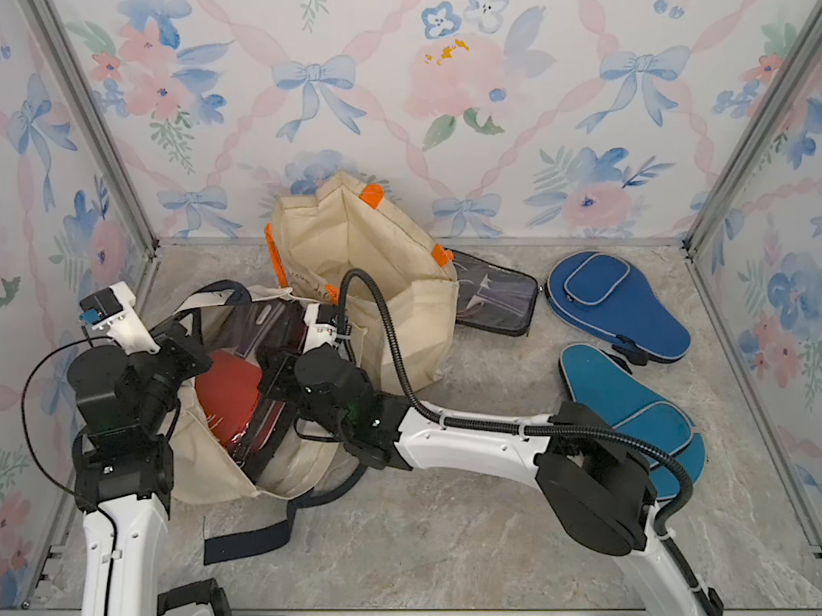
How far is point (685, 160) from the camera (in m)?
1.116
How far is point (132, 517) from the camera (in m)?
0.513
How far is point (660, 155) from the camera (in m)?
1.100
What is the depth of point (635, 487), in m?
0.551
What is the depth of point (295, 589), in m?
0.807
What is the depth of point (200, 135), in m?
1.062
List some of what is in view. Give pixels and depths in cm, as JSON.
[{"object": "blue paddle case", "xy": [605, 294], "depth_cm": 108.3}, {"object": "black paddle case", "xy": [489, 297], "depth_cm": 110.6}]
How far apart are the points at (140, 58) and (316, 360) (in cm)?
63.8
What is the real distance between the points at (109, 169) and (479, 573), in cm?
95.0
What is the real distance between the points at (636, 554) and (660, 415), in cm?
44.4
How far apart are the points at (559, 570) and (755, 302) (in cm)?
63.7
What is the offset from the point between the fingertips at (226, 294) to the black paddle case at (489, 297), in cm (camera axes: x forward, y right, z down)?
36.1, 40.7, 0.0
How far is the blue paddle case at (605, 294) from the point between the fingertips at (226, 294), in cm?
70.9
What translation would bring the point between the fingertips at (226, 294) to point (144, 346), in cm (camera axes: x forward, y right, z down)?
-9.3, -6.7, 5.9
